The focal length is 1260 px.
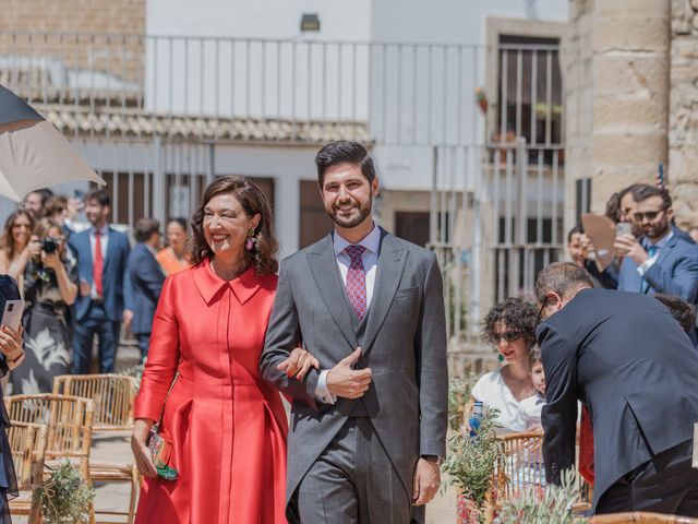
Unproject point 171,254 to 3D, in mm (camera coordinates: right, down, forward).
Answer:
(-1603, -64, 11414)

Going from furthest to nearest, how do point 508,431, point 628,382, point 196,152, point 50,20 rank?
point 50,20 > point 196,152 > point 508,431 > point 628,382

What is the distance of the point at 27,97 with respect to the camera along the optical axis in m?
13.4

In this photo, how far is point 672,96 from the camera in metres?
9.88

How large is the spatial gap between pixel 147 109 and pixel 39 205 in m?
9.14

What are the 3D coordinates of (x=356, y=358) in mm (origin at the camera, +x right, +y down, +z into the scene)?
(24, 323, 4223)

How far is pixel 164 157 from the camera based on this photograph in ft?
42.1

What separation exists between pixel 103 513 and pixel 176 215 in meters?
6.38

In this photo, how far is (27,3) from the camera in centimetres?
2159

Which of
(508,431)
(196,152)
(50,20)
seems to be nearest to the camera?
(508,431)

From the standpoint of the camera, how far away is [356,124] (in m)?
19.9

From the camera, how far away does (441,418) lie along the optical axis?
4.28 m

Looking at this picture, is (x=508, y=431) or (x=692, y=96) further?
(x=692, y=96)

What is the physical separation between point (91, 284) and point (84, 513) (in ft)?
16.3

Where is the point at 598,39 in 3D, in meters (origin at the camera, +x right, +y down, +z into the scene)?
(1.96, -1.75, 9.93)

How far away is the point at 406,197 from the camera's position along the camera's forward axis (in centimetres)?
2027

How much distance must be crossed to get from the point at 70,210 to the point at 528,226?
10.1 m

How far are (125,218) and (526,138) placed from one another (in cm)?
692

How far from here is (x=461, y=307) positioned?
14.1 m

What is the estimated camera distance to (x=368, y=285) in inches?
173

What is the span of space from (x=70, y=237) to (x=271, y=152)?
9.53m

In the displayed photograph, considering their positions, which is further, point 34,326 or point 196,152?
point 196,152

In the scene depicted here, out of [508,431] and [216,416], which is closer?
[216,416]
